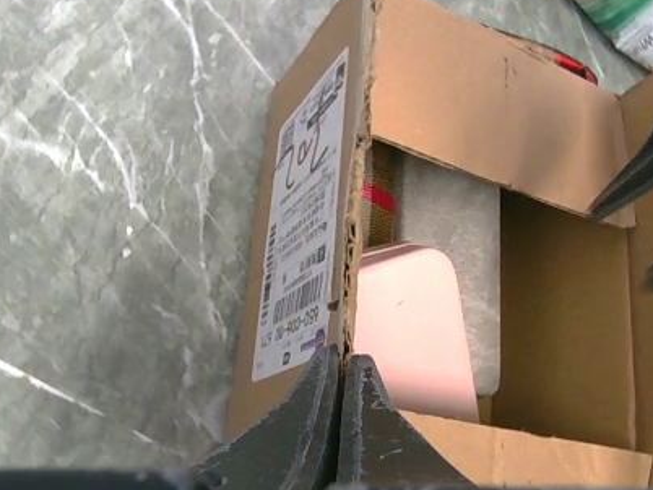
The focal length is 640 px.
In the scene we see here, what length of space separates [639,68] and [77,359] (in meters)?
0.50

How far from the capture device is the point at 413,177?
1.041ft

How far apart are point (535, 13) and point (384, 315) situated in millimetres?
345

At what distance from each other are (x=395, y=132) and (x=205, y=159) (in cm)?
11.9

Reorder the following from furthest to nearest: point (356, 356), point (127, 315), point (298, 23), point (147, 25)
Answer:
1. point (298, 23)
2. point (147, 25)
3. point (127, 315)
4. point (356, 356)

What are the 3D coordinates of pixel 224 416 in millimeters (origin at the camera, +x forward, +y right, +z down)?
(300, -48, 81)

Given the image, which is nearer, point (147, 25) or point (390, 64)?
point (390, 64)

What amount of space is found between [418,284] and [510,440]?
73 millimetres

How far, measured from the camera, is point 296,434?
92 mm

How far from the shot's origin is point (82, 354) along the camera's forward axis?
0.28m

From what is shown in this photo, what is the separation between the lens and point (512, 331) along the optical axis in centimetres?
36.1

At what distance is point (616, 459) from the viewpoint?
0.26 m

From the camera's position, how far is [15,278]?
280 mm

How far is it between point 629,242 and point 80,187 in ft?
0.86

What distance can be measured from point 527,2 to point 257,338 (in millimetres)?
373

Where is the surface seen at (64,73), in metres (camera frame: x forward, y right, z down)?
(0.316, -0.124, -0.081)

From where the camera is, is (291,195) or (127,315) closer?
(291,195)

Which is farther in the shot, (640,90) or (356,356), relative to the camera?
(640,90)

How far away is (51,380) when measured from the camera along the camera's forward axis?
0.27 metres

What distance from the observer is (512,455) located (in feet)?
0.78

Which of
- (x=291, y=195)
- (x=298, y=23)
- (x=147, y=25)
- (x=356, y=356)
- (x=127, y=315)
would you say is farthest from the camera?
(x=298, y=23)

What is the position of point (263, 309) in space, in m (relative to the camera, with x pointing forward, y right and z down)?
(0.255, -0.025, 0.026)

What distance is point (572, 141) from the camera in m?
0.29
